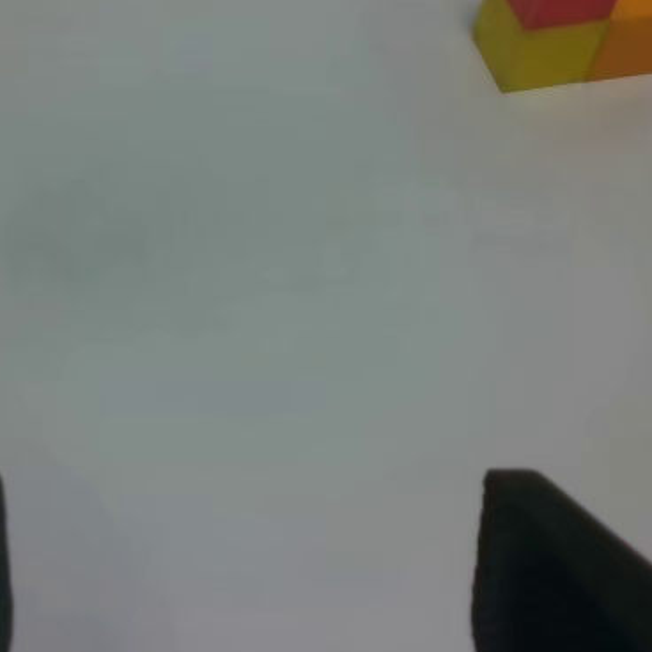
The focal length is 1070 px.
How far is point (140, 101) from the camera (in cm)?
46.3
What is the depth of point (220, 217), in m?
0.42
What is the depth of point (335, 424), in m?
0.37
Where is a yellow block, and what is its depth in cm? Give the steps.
Pixel: (557, 54)
Opposite edges: (475, 28), (588, 67)
Size in the image = √((588 - 475)² + (67 - 28)²) = 120 px
True size ≈ 5.3 cm
Distance = focal length · true size / size in the image = 1070 · 5.3 / 120 = 47.3 cm
